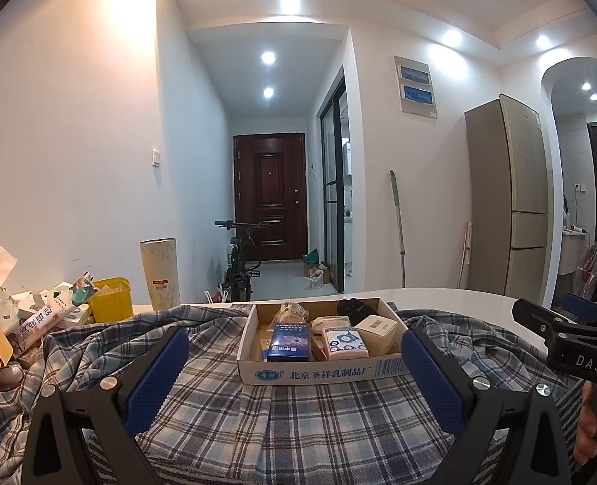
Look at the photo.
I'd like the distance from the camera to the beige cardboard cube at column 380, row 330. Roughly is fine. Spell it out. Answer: Thirty-four centimetres.
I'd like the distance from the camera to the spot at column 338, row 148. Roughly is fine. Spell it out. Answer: Two hundred fifty-eight centimetres.
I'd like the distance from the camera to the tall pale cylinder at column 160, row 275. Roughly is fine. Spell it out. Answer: Forty-seven centimetres.
